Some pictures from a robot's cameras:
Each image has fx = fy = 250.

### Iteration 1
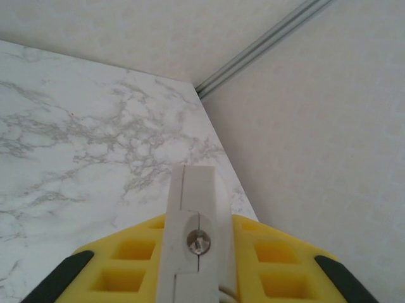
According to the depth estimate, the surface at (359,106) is 0.574 m from the camera.
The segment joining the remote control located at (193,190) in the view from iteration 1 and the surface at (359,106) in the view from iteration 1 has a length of 0.639 m.

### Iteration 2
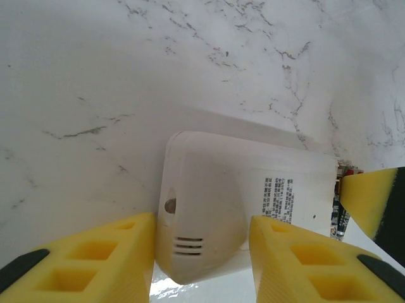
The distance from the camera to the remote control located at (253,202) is 0.096 m.

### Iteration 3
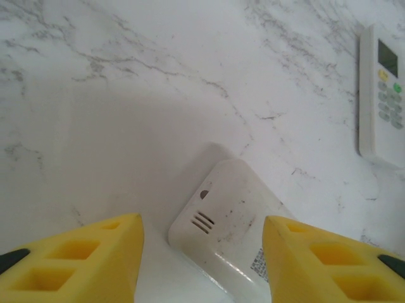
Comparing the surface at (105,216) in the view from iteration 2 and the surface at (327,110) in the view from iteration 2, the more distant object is the surface at (327,110) in the view from iteration 2.
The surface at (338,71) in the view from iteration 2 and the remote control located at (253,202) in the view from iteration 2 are 0.118 m apart.
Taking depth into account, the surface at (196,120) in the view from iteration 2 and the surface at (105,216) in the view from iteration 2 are 0.050 m apart.
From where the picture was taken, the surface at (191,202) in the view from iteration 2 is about 0.084 m away.
